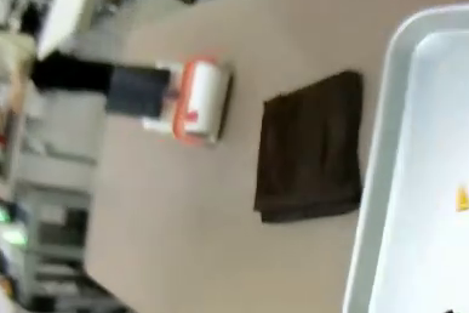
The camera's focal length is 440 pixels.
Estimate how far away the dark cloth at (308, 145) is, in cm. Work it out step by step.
True size ≈ 16.1 cm
Endpoints: (308, 87), (308, 217)
Size in the image = 217 − 87 = 130 px
Depth = focal length × true size ÷ size in the image = 440 × 16.1 ÷ 130 = 54.5 cm
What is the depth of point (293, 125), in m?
0.547
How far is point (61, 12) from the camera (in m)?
1.640
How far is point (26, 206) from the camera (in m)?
2.000
